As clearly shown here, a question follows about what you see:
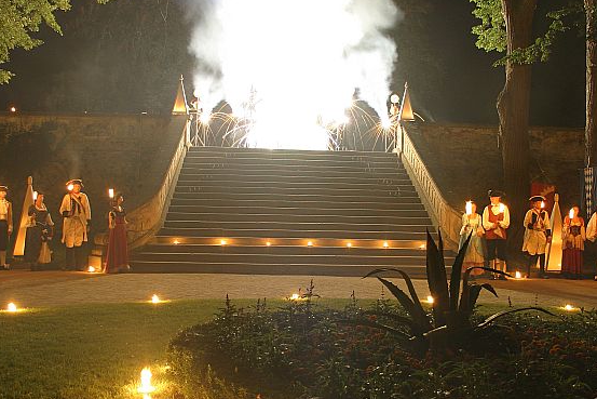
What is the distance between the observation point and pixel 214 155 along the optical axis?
84.7 feet

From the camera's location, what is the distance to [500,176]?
25.2 meters

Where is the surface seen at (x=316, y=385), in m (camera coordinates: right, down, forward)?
(0.12, 1.23, 4.77)

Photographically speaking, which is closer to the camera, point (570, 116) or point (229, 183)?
point (229, 183)

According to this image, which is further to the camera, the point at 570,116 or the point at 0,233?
the point at 570,116

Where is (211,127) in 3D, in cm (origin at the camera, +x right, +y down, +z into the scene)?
(-450, -372, 3756)

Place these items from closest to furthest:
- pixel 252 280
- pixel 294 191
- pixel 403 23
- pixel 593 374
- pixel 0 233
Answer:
pixel 593 374 → pixel 252 280 → pixel 0 233 → pixel 294 191 → pixel 403 23

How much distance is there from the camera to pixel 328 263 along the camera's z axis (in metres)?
17.9

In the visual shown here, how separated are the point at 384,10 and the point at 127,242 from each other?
25685mm

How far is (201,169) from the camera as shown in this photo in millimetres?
24449

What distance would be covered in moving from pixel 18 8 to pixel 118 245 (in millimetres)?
10968

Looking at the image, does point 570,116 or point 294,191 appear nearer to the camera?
point 294,191

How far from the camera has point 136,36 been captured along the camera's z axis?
118 ft

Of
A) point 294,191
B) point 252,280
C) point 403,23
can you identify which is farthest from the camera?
point 403,23

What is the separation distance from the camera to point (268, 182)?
23697 mm

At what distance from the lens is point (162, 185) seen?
20438 mm

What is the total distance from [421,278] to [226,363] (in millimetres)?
11307

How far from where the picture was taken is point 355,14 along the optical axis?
38.7 metres

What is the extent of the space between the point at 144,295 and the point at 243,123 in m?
25.3

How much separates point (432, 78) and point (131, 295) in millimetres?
29319

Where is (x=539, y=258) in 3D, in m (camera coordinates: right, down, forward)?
(6.17, 1.52, 18.36)

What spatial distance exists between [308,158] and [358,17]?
1542 centimetres

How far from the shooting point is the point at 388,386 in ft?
15.1
